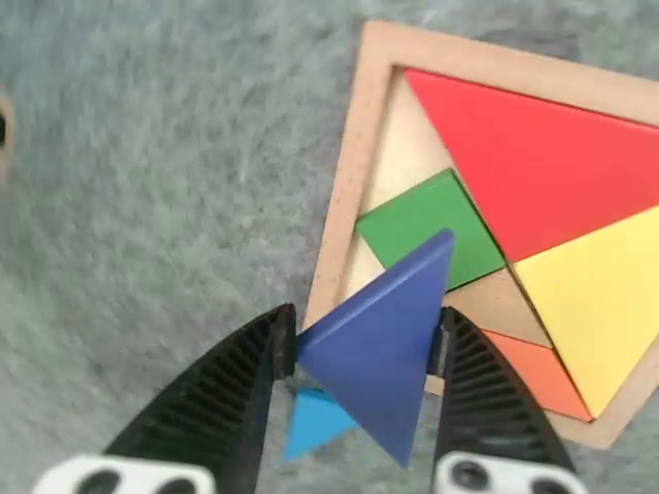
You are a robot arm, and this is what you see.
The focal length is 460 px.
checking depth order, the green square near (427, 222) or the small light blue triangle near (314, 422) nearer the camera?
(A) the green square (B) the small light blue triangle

(A)

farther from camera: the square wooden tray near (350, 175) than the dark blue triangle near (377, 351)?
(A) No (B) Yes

(B)

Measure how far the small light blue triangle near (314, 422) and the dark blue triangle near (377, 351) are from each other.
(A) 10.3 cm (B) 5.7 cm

(A)

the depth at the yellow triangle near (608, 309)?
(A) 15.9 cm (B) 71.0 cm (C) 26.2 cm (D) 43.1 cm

(A)

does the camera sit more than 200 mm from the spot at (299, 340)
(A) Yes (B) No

(B)

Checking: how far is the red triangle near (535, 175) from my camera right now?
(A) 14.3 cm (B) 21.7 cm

(A)

